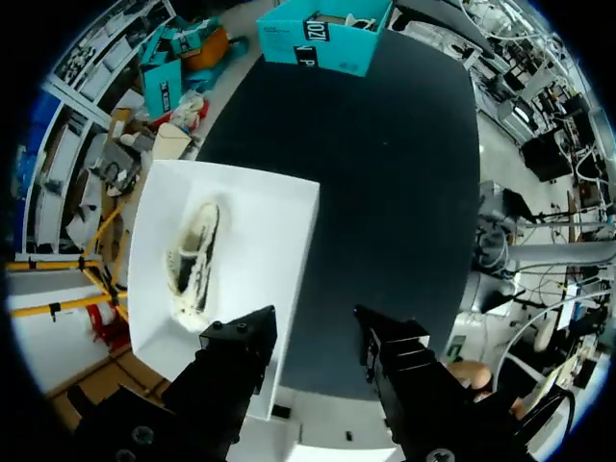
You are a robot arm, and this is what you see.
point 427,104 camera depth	41.3 cm.
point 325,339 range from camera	36.9 cm.
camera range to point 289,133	39.2 cm.
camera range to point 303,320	37.0 cm.
